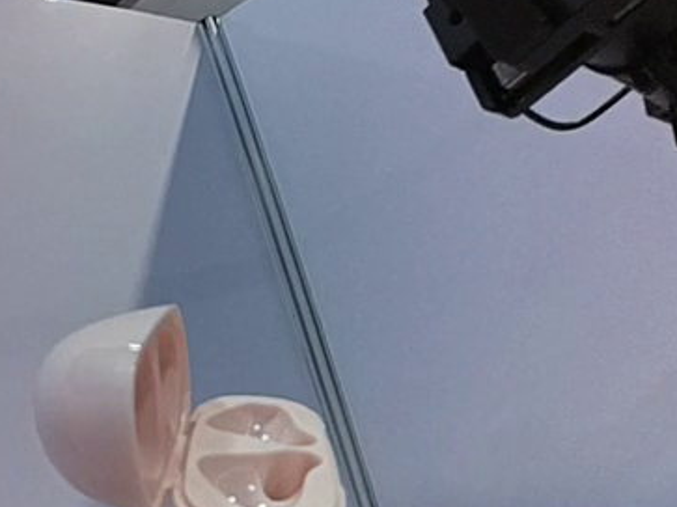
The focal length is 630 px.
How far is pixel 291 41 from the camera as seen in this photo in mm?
982

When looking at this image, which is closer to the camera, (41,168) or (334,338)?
(41,168)

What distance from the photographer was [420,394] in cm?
95.8

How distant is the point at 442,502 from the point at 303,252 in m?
0.465

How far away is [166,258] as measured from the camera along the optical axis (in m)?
0.830

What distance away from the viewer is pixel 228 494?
6.5 cm

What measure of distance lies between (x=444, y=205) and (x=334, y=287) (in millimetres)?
230

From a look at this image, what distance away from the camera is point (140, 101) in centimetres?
86.9

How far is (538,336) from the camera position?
2.787ft

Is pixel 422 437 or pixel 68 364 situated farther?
pixel 422 437

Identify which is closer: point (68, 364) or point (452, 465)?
point (68, 364)

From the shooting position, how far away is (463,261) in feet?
2.924

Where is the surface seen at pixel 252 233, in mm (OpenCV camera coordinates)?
(-135, -31, 996)

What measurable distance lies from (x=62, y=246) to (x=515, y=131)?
598 millimetres

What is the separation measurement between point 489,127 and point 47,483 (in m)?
0.705

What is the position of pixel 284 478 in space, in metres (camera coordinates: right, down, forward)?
(-0.006, 0.026, 0.070)

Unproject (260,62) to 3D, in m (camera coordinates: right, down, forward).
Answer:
(-0.126, -0.318, 1.019)

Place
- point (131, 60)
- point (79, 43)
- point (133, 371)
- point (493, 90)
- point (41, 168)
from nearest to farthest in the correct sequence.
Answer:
point (133, 371) < point (493, 90) < point (41, 168) < point (79, 43) < point (131, 60)

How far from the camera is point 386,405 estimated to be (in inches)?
39.01

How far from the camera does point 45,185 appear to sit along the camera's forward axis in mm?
696

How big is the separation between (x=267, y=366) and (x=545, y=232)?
44.5 centimetres

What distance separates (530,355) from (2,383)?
0.673 m

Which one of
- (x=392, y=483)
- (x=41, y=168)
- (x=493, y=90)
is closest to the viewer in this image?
(x=493, y=90)
